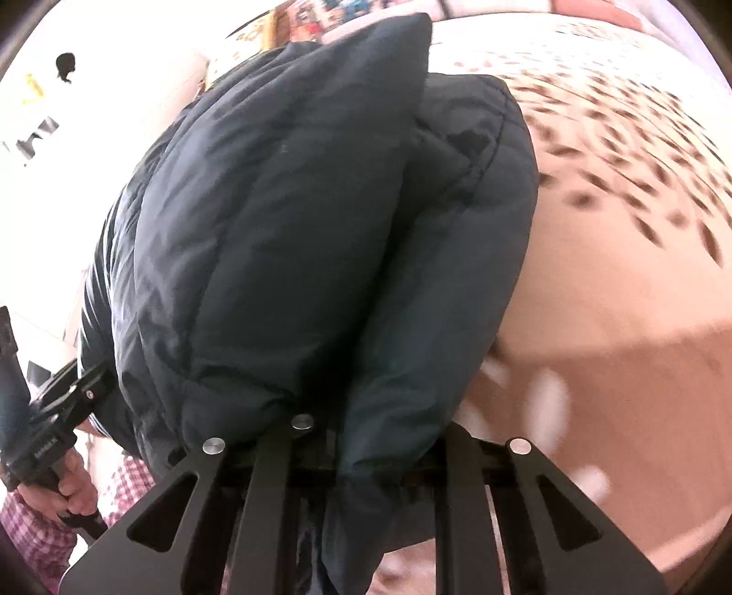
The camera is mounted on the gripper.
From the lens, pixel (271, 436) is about 7.2 centimetres away.
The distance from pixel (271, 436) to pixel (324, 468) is 1.9 centimetres.
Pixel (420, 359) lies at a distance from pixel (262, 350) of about 4.3 centimetres.
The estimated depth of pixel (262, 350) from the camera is 7.5 centimetres.
